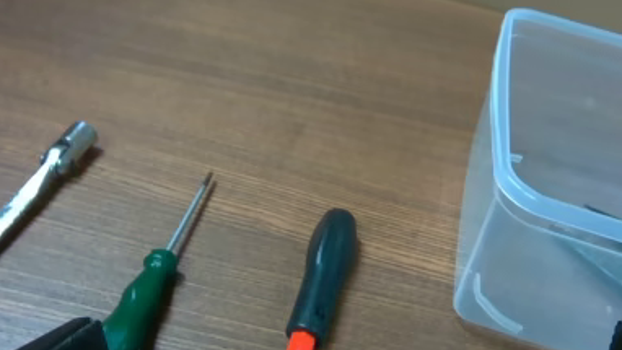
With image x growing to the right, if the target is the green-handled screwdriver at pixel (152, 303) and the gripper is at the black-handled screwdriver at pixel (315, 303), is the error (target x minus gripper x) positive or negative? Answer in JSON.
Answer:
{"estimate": "negative"}
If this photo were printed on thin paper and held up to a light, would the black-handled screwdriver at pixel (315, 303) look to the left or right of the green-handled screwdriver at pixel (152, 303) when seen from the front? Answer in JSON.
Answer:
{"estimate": "right"}
